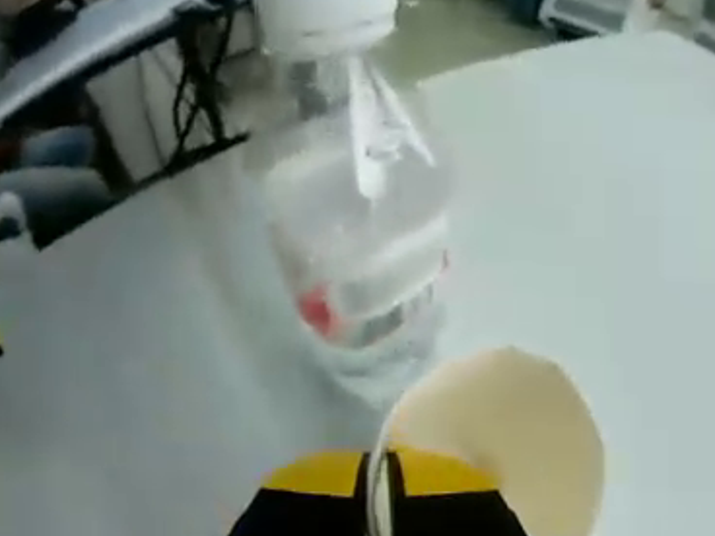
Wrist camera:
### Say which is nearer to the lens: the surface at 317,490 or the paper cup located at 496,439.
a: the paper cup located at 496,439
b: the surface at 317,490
b

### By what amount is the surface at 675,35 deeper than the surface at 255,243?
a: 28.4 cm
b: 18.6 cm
a

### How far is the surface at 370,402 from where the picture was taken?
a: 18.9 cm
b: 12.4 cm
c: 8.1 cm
a

